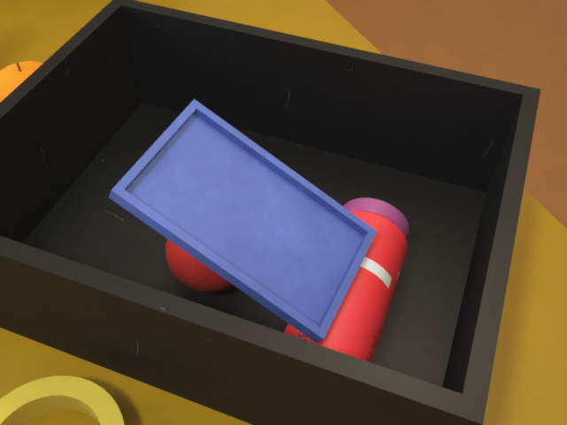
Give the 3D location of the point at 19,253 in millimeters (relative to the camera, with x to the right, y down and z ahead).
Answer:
(-167, 26, 385)

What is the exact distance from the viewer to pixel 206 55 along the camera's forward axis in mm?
586

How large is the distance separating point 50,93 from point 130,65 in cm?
12.5

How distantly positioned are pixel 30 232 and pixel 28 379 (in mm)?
144

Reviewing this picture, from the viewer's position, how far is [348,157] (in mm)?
613

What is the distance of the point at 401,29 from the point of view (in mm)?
2165

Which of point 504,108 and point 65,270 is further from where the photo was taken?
point 504,108

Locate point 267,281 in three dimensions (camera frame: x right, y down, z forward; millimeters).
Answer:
(-11, 46, 405)

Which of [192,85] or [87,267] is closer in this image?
[87,267]

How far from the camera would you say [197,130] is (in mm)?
437

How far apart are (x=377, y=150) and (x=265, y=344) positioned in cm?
30.2

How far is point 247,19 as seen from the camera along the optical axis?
78.7cm

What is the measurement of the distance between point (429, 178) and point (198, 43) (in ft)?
0.84

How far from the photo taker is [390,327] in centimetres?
48.5

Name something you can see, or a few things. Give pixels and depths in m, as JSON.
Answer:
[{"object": "tray", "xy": [248, 219], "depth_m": 0.421}]

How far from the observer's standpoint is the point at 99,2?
0.81 meters

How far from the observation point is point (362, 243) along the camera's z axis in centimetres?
44.1

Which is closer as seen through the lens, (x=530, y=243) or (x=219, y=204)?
(x=219, y=204)
